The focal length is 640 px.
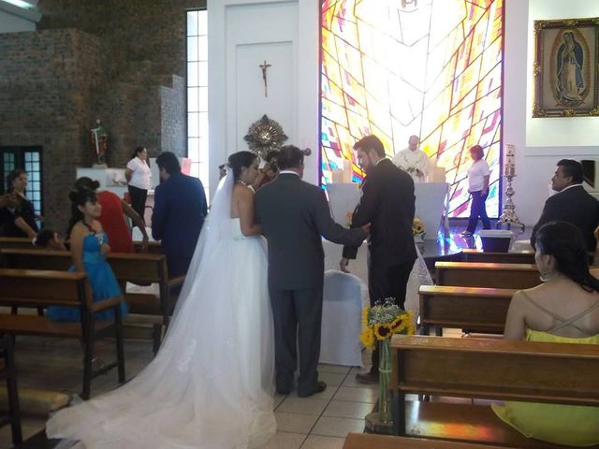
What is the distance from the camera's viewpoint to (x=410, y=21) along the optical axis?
41.1ft

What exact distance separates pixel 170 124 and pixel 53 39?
11.4 ft

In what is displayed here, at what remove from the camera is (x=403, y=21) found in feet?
41.2

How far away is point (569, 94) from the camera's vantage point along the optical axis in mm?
12133

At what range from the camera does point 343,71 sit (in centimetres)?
1276

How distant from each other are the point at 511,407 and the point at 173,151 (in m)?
15.3

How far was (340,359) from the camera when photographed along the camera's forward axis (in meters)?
5.11

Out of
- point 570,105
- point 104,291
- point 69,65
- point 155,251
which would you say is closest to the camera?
point 104,291

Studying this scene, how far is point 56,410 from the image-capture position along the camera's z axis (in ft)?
13.1

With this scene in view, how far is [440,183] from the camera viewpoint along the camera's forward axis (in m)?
9.10

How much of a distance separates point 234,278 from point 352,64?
9.07 metres

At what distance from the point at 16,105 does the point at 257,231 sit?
42.7 ft

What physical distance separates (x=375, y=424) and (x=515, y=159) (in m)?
9.15

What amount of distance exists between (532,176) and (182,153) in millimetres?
9466

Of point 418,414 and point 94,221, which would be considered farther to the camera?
point 94,221

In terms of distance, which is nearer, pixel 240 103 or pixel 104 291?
pixel 104 291

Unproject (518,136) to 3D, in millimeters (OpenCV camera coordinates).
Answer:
(4006, -1621, 11820)

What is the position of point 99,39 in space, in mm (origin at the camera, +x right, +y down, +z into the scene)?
(-5191, -4802, 16750)

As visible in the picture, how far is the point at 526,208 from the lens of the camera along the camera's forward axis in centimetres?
1181

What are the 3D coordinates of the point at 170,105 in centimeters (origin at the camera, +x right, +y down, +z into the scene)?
(-340, -315, 1703)

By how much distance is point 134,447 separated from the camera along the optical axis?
3412 mm

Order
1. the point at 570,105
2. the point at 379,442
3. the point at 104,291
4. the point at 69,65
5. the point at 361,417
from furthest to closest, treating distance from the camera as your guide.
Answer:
the point at 69,65
the point at 570,105
the point at 104,291
the point at 361,417
the point at 379,442

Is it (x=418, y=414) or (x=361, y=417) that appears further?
(x=361, y=417)
